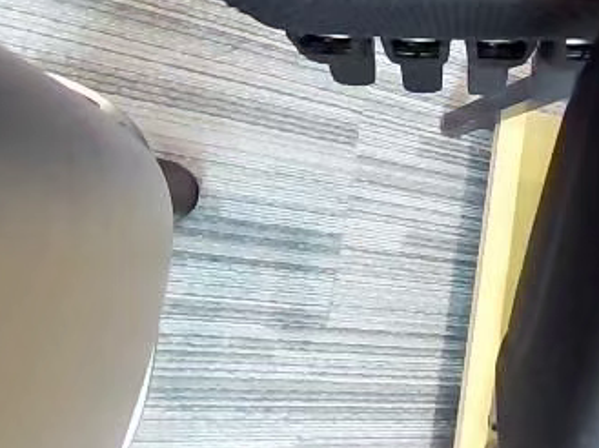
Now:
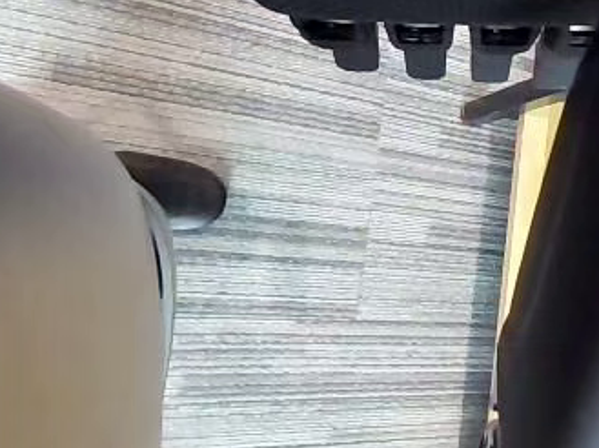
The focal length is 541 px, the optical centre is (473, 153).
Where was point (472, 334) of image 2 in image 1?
[445, 346]
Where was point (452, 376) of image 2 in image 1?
[423, 388]
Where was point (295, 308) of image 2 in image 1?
[264, 313]
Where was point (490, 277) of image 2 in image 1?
[465, 289]
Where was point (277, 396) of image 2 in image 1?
[242, 401]
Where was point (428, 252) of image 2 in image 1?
[403, 261]
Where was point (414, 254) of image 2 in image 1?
[388, 262]
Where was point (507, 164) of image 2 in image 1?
[483, 176]
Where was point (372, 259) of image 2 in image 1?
[345, 266]
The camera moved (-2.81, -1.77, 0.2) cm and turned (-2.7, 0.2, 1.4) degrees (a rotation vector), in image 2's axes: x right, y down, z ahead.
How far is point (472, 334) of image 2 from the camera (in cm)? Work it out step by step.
In image 1: (445, 346)
Lens distortion: small
Corrected for the turn = (445, 346) rotated by (2.7, -0.2, -1.4) degrees = (448, 318)
Shift in x = 448 − 472 = -24 px
Pixels from centre = 448 − 473 = -25 px
Depth = (focal length × move right − pixels from centre × move ahead) / shift = (541 × (-2.81) − (-25) × 0.2) / (-24) = (-1520.21 − (-5)) / (-24) = -1515.21 / (-24) = 63.1 cm
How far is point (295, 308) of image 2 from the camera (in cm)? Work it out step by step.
In image 1: (264, 313)
Lens distortion: small
Corrected for the turn = (264, 313) rotated by (2.7, -0.2, -1.4) degrees = (268, 291)
Shift in x = 268 − 295 = -27 px
Pixels from centre = 268 − 473 = -205 px
Depth = (focal length × move right − pixels from centre × move ahead) / shift = (541 × (-2.81) − (-205) × 0.2) / (-27) = (-1520.21 − (-41)) / (-27) = -1479.21 / (-27) = 54.8 cm
